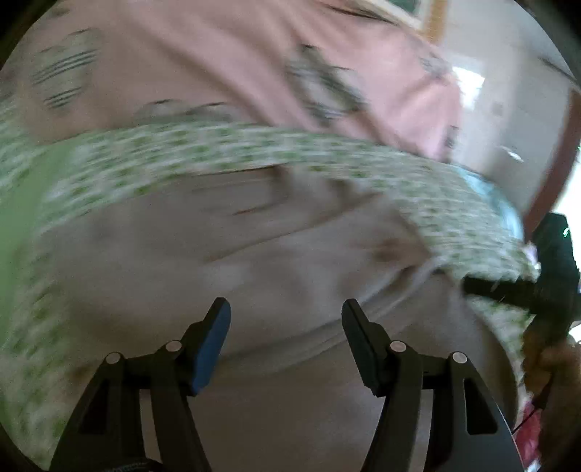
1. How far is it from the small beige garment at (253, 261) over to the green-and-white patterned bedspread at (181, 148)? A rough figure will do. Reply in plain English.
Straight-line distance, the small beige garment at (253, 261) to the green-and-white patterned bedspread at (181, 148): 0.25 m.
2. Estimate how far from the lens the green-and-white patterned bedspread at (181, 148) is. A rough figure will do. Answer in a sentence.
The depth at the green-and-white patterned bedspread at (181, 148) is 0.32 m.
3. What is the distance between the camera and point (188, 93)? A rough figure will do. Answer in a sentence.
In camera coordinates, point (188, 93) has a depth of 0.33 m.
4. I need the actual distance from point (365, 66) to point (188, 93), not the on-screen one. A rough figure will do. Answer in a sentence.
From point (365, 66) to point (188, 93) it is 0.41 m.
